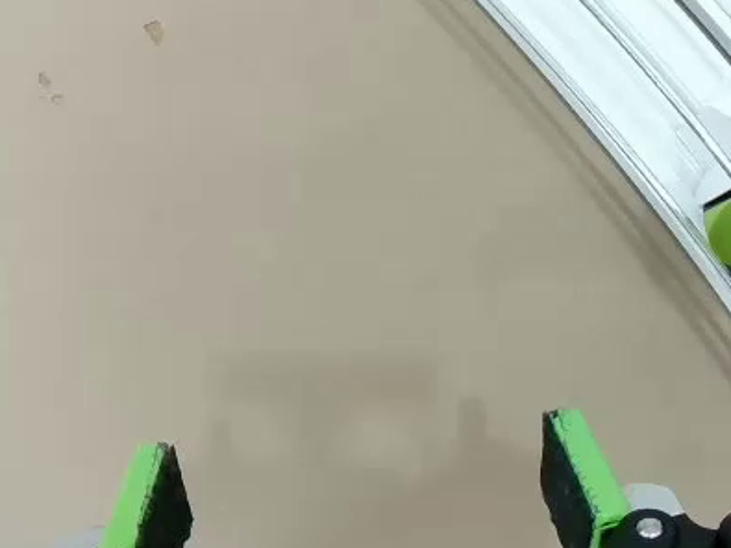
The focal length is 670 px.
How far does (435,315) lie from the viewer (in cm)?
24.9

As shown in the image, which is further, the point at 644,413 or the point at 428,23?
the point at 428,23

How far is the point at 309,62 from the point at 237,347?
0.118 m

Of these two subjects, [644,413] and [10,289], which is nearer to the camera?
[644,413]

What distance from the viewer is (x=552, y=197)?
0.813 feet

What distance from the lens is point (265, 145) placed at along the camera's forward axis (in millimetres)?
263

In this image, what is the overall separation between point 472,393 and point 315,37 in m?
0.155

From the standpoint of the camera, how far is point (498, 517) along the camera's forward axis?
0.241m

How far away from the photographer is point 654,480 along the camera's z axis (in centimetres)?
23.5

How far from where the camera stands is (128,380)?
0.262m

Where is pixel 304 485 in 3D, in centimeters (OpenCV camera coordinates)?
(-2.4, 8.2, 25.0)

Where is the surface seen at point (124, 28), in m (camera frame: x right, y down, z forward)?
(-0.110, -0.110, 0.276)

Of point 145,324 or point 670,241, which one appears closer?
point 670,241

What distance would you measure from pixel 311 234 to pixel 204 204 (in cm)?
4.6

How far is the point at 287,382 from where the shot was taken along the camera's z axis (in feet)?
0.831

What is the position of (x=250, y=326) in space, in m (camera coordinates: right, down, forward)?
(-0.044, 0.021, 0.257)

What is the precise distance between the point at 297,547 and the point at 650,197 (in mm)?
193

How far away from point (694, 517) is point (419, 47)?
8.65 inches

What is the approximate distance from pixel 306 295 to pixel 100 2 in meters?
0.170

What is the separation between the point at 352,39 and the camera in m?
0.262

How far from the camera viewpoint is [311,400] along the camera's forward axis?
0.252 meters
